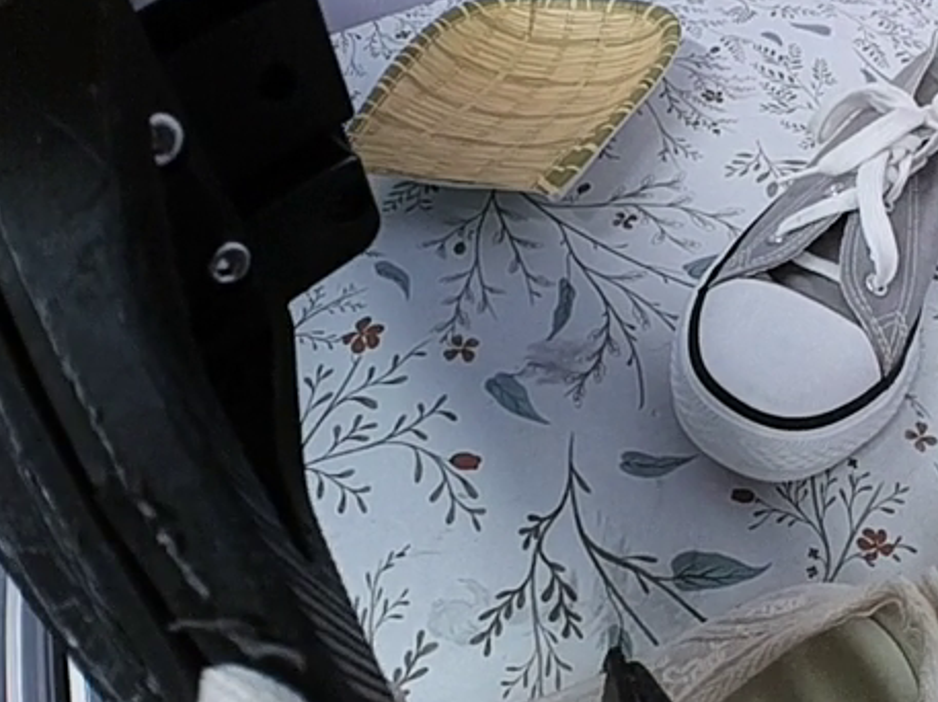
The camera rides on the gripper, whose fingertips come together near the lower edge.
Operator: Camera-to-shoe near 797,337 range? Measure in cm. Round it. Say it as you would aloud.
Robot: Twenty-one centimetres.
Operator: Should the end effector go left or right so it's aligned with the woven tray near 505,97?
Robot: Right.
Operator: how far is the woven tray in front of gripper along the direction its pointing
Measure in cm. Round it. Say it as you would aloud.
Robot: Thirty-six centimetres.
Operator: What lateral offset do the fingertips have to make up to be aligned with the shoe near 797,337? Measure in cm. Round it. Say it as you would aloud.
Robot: Right by ten centimetres.
